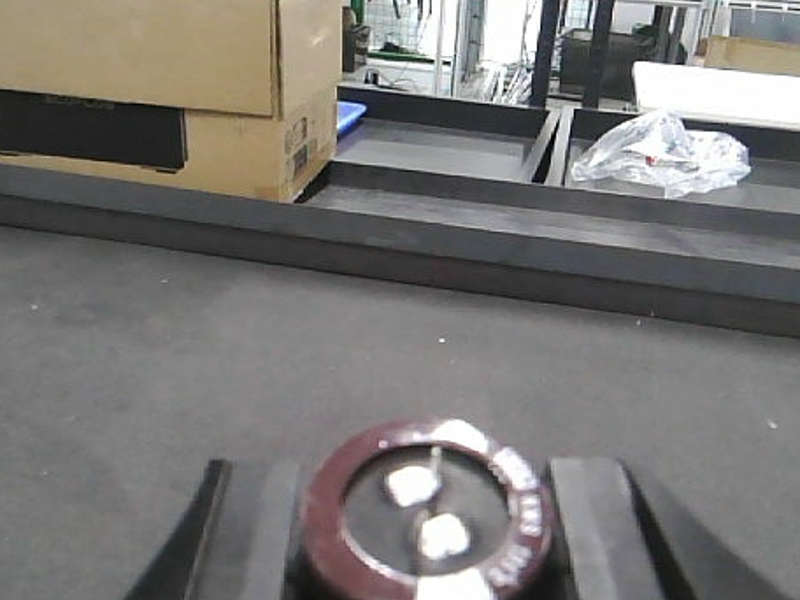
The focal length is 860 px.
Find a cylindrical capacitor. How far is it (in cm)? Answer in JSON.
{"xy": [425, 548], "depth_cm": 9.5}
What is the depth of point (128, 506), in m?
0.603
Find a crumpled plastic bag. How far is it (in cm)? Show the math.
Position in the image: (660, 155)
Endpoints: (594, 143), (749, 166)
Apparent span = √((749 - 594)² + (166 - 143)²) = 157 px
Actual span ≈ 27.8 cm
Depth = focal length · actual span / apparent span = 860 · 27.8 / 157 = 152.3 cm
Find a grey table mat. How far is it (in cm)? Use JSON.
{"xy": [72, 353], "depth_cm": 78.0}
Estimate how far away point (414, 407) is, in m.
0.731
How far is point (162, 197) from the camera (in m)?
0.961
